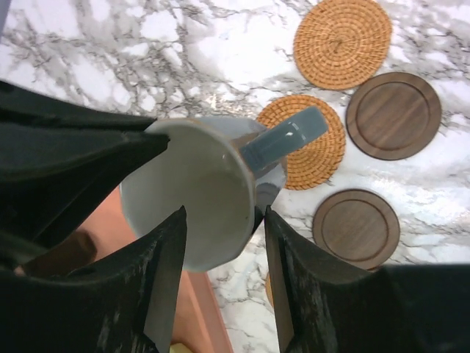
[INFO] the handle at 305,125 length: 0.043 meters
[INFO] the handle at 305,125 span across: 0.014 meters
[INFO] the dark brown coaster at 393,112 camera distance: 0.296 meters
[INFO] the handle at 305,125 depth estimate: 0.131 meters
